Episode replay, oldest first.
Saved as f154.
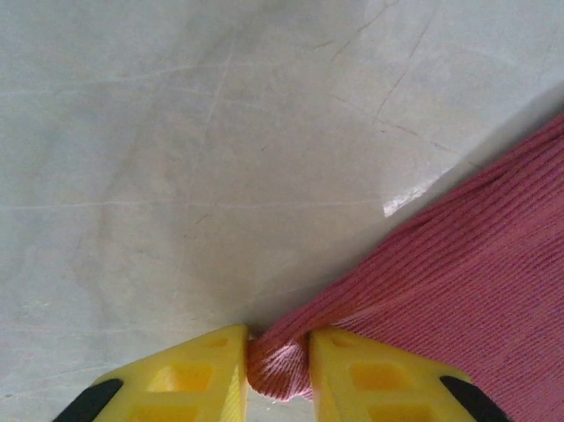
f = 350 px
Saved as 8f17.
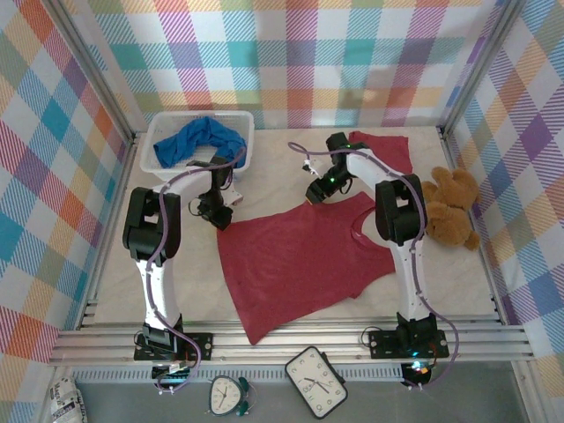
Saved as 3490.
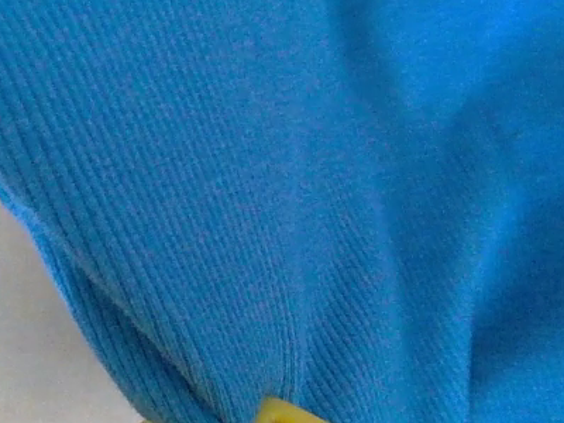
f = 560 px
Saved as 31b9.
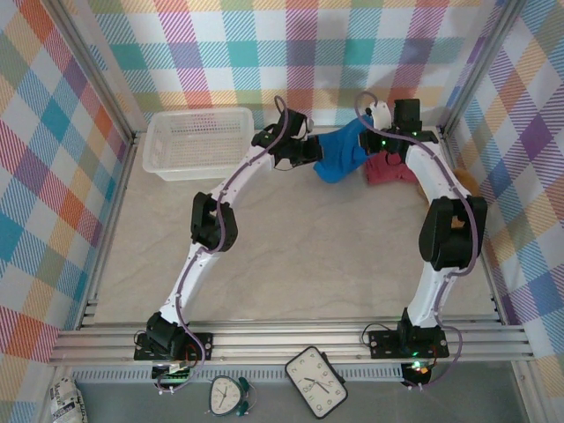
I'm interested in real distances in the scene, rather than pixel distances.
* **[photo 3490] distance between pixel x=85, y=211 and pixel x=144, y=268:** 1.0 centimeters
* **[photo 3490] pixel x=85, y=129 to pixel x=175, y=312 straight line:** 2.5 centimeters
